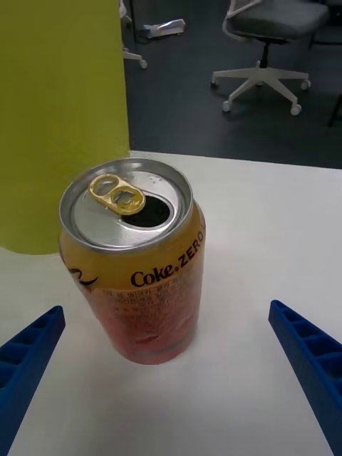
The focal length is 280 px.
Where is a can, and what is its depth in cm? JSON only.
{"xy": [135, 263], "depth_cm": 10.2}
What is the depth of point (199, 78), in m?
2.312
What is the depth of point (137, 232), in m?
0.106
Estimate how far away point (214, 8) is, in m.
3.858
